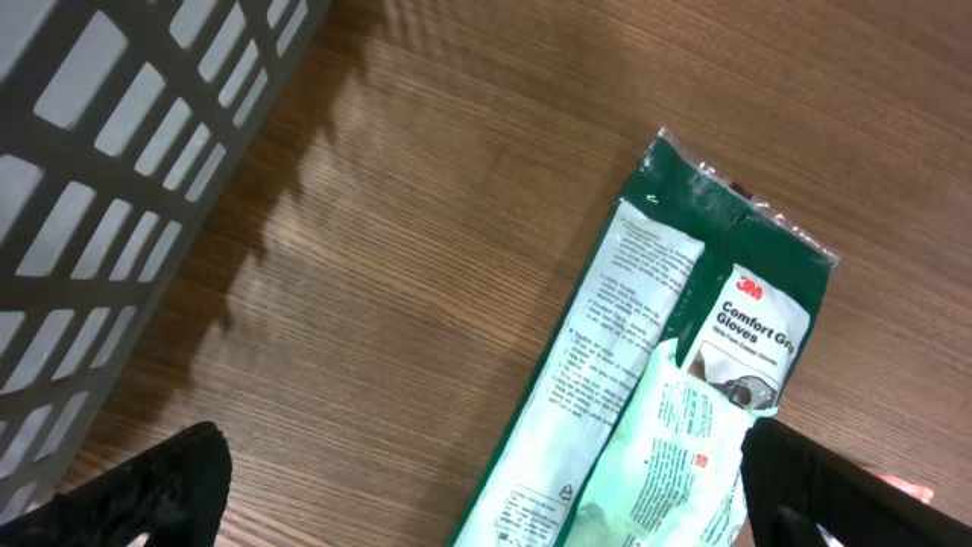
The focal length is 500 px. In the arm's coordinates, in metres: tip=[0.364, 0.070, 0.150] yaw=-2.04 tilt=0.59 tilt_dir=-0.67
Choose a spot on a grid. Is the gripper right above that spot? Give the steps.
Grid: at (143, 78)
Going straight down, the gripper lands at: (443, 377)
Gap right in the picture: about -0.089 m
Gap up in the picture: about 0.090 m
Picture right, in the arm's axes = (cos(yaw), sin(yaw)) = (cos(-2.04), sin(-2.04)) = (-0.452, -0.892)
Picture up, in the arm's axes = (-sin(yaw), cos(yaw)) = (0.892, -0.452)
Move = gap right * picture right + gap up * picture up = -0.089 * (-0.452, -0.892) + 0.090 * (0.892, -0.452) = (0.121, 0.039) m
New position = tip + move = (0.364, 0.070) + (0.121, 0.039) = (0.485, 0.109) m
Length of the move = sqrt(0.121^2 + 0.039^2) = 0.127 m
Lined up (within 0.02 m)? 0.127 >= 0.02, so no
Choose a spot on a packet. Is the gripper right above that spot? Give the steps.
Packet: at (693, 237)
Going straight down, the gripper lands at: (443, 377)
Gap right in the picture: about 0.135 m
Gap up in the picture: about 0.076 m
Picture right, in the arm's axes = (cos(yaw), sin(yaw)) = (cos(-2.04), sin(-2.04)) = (-0.452, -0.892)
Picture up, in the arm's axes = (-sin(yaw), cos(yaw)) = (0.892, -0.452)
Move = gap right * picture right + gap up * picture up = 0.135 * (-0.452, -0.892) + 0.076 * (0.892, -0.452) = (0.007, -0.155) m
New position = tip + move = (0.364, 0.070) + (0.007, -0.155) = (0.371, -0.085) m
Length of the move = sqrt(0.007^2 + (-0.155)^2) = 0.155 m
Lined up (within 0.02 m)? 0.155 >= 0.02, so no
